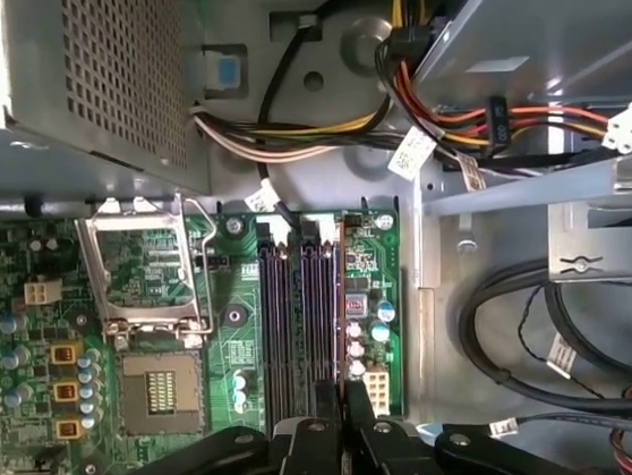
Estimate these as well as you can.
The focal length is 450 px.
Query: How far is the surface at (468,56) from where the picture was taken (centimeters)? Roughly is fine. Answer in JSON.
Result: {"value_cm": 15}
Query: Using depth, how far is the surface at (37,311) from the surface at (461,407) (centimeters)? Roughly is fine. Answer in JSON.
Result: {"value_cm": 22}
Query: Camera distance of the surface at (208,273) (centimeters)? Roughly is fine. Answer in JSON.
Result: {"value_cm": 21}
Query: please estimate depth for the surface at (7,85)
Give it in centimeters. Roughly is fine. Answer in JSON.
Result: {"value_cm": 7}
